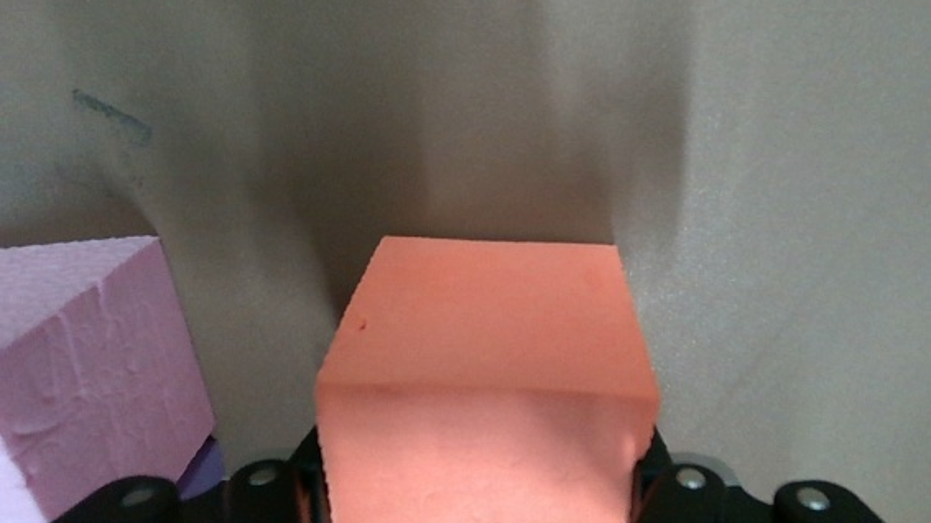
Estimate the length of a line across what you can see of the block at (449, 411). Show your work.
Physical span ~ 5.9 cm
Edge pixels: (318, 411), (657, 411)
Span in the image = 657 - 318 = 339 px
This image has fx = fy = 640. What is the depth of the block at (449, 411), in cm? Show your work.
Distance from the camera = focal length * physical span / span in the image = 640 * 5.9 / 339 = 11.1 cm
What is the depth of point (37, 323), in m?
0.128
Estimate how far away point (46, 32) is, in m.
0.148
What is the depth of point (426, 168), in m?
0.160
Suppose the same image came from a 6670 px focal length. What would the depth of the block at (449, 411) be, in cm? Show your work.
Distance from the camera = focal length * physical span / span in the image = 6670 * 5.9 / 339 = 116.1 cm
